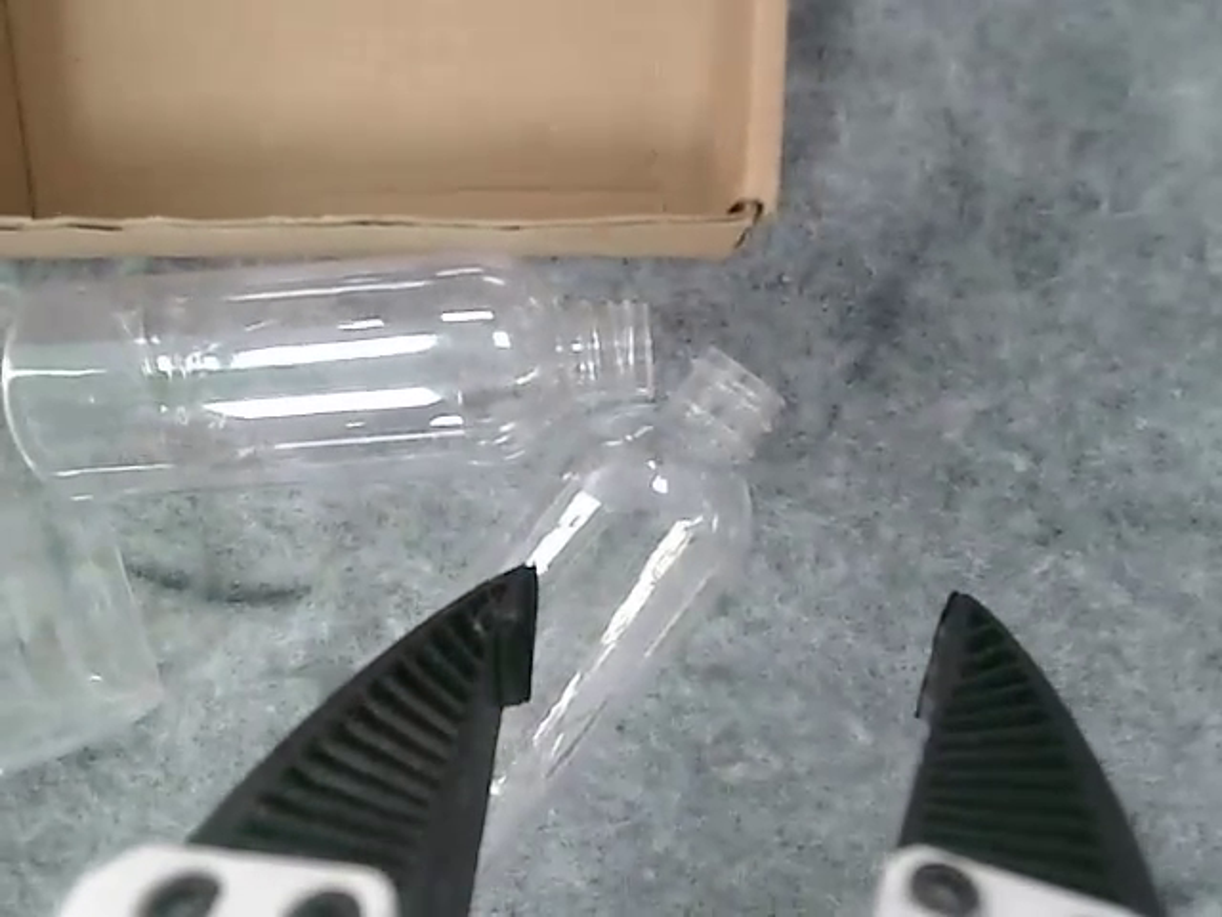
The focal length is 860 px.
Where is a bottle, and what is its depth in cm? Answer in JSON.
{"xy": [642, 533], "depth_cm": 18.4}
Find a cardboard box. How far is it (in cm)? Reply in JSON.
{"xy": [172, 125], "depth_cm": 18.2}
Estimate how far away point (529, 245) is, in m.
0.156
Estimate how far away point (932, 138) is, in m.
0.170
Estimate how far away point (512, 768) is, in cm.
19.3
